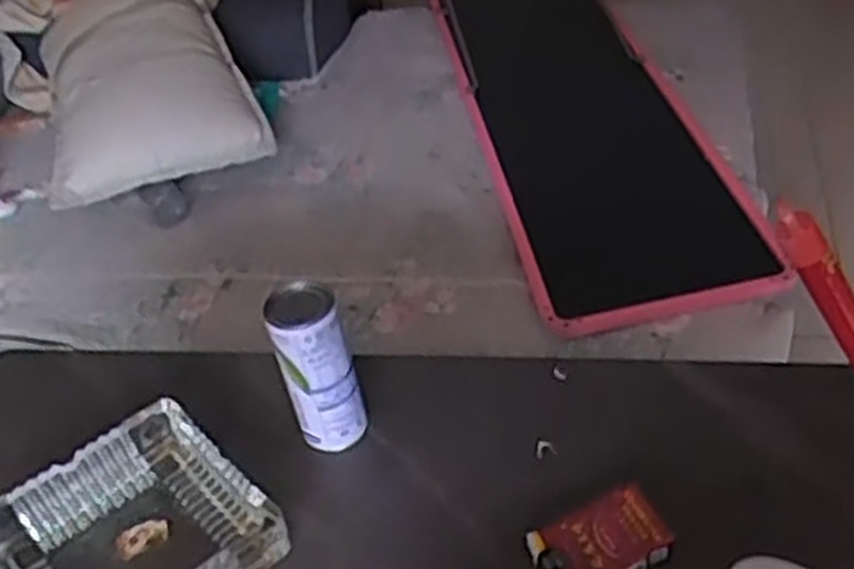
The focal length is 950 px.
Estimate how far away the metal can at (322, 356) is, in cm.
72.2
